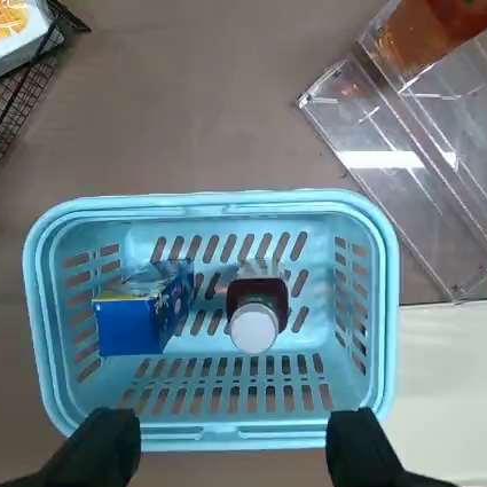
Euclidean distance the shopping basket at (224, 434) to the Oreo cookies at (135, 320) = 13.6 centimeters
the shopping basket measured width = 32.2 centimeters
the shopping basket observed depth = 41.5 centimeters
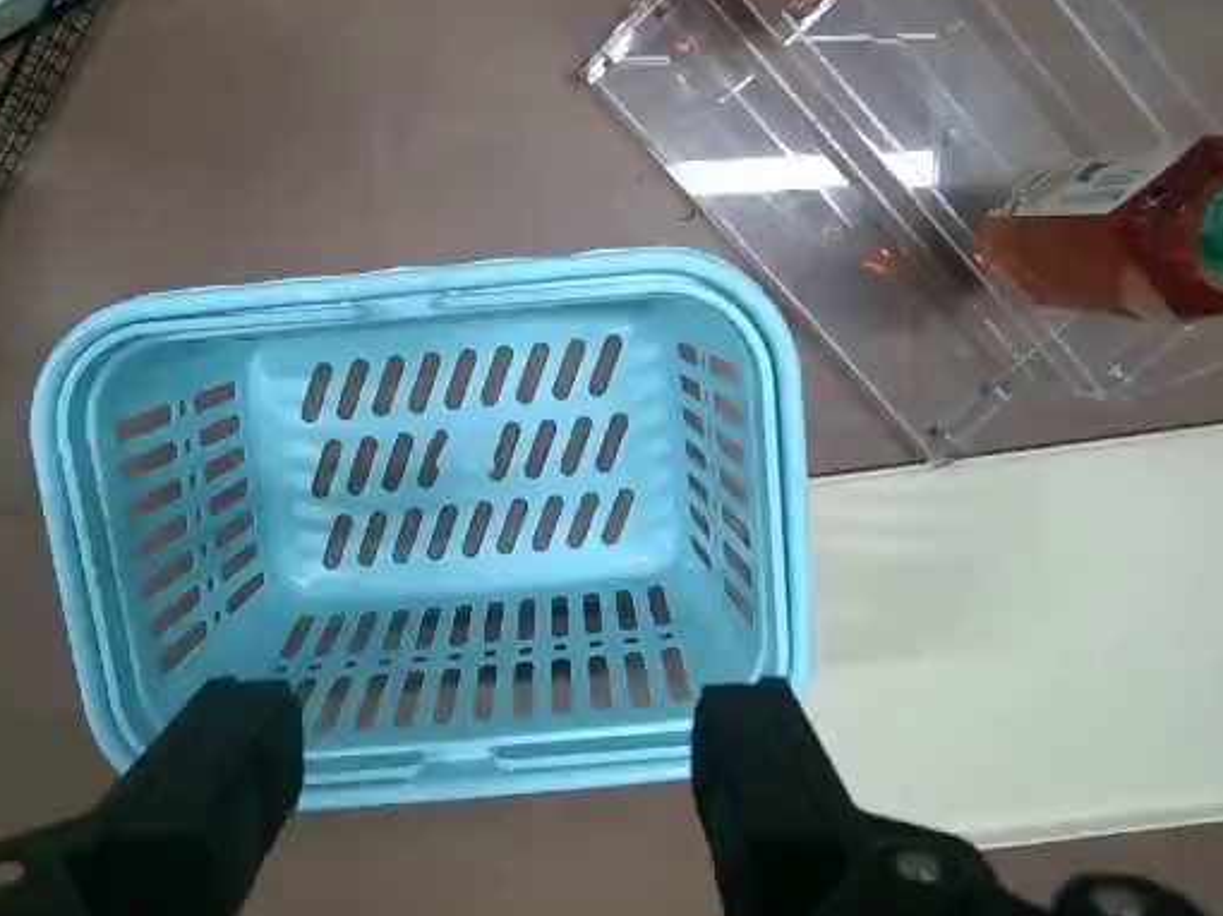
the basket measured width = 32.1 centimeters
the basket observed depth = 38.4 centimeters
